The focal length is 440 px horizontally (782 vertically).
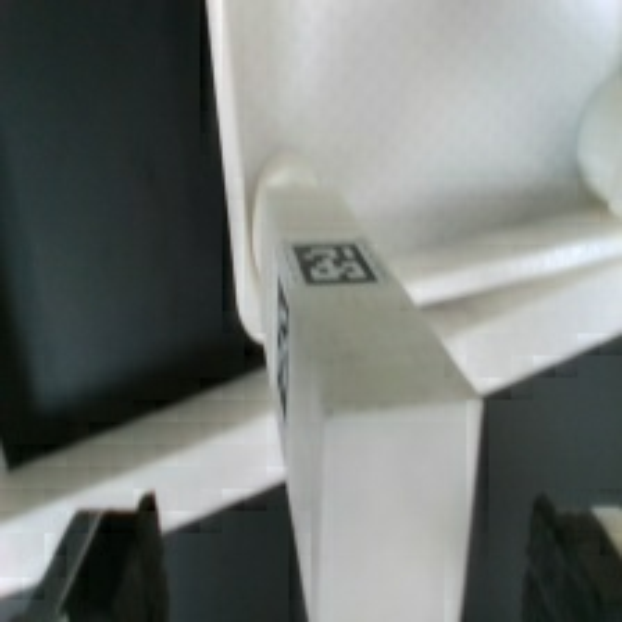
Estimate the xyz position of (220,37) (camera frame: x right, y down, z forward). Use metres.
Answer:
(-0.038, -0.060, 0.176)

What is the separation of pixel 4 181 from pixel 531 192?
250 mm

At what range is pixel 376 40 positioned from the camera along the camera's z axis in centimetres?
20.0

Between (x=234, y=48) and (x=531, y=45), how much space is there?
0.139 m

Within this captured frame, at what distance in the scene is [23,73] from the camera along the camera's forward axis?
188 mm

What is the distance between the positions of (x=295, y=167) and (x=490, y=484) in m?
0.156

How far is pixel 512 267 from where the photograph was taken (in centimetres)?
20.3

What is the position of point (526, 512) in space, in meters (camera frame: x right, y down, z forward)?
(0.126, 0.070, 0.264)

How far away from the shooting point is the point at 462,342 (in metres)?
0.204

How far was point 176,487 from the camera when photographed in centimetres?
20.1

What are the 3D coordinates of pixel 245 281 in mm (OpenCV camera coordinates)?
(-31, -6, 196)

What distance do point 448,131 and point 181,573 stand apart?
0.193 m

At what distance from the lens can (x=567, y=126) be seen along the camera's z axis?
219mm

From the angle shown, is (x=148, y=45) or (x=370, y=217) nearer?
(x=148, y=45)

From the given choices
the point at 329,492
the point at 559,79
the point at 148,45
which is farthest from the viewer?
the point at 559,79

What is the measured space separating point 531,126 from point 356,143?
8.7 centimetres

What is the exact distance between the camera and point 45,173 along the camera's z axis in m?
0.197

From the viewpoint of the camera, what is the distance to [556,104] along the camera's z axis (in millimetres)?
216

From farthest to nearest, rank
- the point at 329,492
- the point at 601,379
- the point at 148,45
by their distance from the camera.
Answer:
the point at 601,379, the point at 148,45, the point at 329,492

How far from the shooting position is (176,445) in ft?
0.665

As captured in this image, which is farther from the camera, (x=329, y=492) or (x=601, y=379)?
(x=601, y=379)

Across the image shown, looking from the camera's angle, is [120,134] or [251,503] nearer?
[120,134]

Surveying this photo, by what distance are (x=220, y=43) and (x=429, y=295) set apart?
0.111 metres
